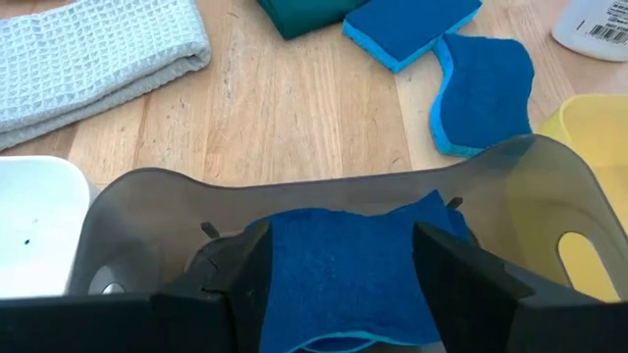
### Taking the blue sponge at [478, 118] as zero, is the gripper's sideways error toward the camera's right or left?
left

### Going by the picture, should the blue sponge be shifted left or right to make it more off-centre?
right

